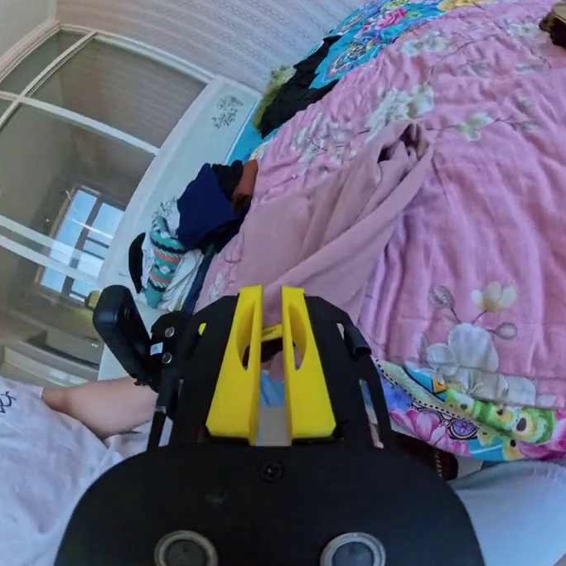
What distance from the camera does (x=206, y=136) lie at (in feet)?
5.031

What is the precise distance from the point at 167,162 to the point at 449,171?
5.555ft

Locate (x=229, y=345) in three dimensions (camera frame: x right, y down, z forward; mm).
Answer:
(-20, 23, 84)

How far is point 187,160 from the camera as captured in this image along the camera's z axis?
145.8cm

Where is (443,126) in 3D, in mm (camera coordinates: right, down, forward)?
(248, -239, 261)

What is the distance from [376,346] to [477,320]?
4.65 inches

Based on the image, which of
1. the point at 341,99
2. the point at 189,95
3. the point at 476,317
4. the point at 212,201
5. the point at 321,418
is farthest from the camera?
the point at 189,95

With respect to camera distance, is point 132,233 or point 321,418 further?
point 132,233

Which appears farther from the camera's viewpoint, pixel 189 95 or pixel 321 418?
pixel 189 95

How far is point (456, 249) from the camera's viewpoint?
21.3 cm

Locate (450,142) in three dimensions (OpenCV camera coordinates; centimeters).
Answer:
(23.7, -19.6, 24.5)

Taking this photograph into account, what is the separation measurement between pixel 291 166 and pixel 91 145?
1.719 m

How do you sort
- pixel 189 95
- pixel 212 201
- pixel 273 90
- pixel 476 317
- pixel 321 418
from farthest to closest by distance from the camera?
pixel 189 95 → pixel 273 90 → pixel 212 201 → pixel 476 317 → pixel 321 418

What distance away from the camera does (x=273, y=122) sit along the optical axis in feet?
3.427

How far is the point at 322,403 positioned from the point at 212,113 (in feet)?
7.025

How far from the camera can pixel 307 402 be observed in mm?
65

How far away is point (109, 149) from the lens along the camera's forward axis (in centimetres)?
130.1

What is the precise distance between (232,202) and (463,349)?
0.835 meters

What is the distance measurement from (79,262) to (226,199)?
4.042 feet

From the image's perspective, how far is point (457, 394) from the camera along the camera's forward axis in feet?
0.590

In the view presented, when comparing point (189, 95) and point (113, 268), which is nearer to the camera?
point (113, 268)

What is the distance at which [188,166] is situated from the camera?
1460mm

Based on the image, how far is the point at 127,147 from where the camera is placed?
52.73 inches
